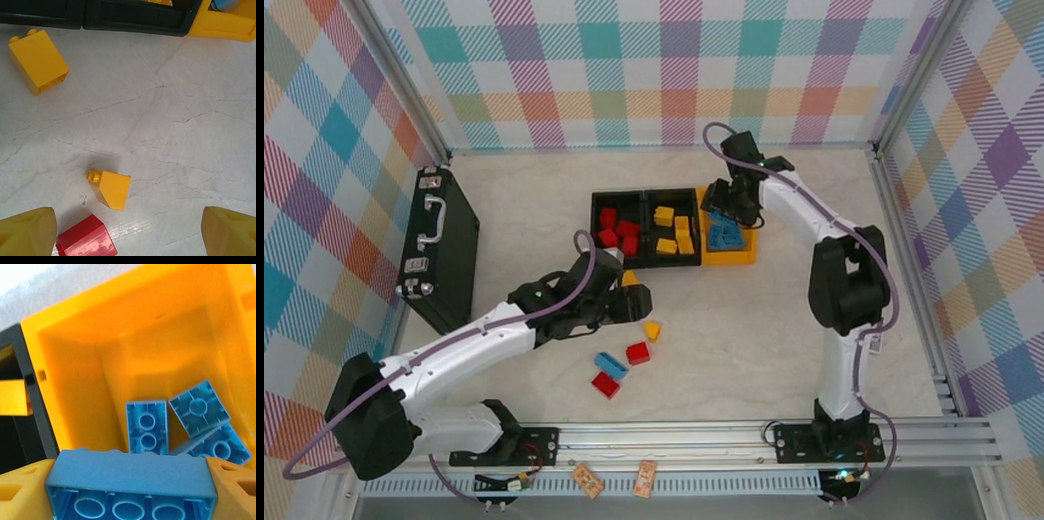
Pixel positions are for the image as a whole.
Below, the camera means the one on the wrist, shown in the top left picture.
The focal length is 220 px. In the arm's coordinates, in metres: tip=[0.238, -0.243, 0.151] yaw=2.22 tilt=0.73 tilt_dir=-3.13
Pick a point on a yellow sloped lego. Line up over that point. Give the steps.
Yellow sloped lego: at (110, 188)
Where the gripper would land: (62, 187)
Gap right in the image ≈ 0.035 m
Gap up in the image ≈ 0.000 m
Image right, in the arm's axes = (cos(yaw), sin(yaw)) = (cos(2.22), sin(2.22)) = (-0.605, 0.797)
Image up, in the arm's axes = (-sin(yaw), cos(yaw)) = (-0.797, -0.605)
Move = gap right * image right + gap up * image up = 0.035 * (-0.605, 0.797) + 0.000 * (-0.797, -0.605) = (-0.021, 0.028) m
Target = tip + move = (0.238, -0.243) + (-0.021, 0.028) = (0.217, -0.215) m
Length of the move = sqrt((-0.021)^2 + 0.028^2) = 0.035 m
Lined up before moving (within 0.02 m)? 0.035 >= 0.02, so no
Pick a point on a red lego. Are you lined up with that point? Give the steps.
Red lego: at (86, 245)
Where the gripper would land: (62, 187)
Gap right in the image ≈ 0.014 m
Gap up in the image ≈ -0.046 m
Image right, in the arm's axes = (cos(yaw), sin(yaw)) = (cos(2.22), sin(2.22)) = (-0.605, 0.797)
Image up, in the arm's axes = (-sin(yaw), cos(yaw)) = (-0.797, -0.605)
Move = gap right * image right + gap up * image up = 0.014 * (-0.605, 0.797) + (-0.046) * (-0.797, -0.605) = (0.028, 0.039) m
Target = tip + move = (0.238, -0.243) + (0.028, 0.039) = (0.266, -0.204) m
Length of the move = sqrt(0.028^2 + 0.039^2) = 0.048 m
Lined up (within 0.02 m)? 0.048 >= 0.02, so no
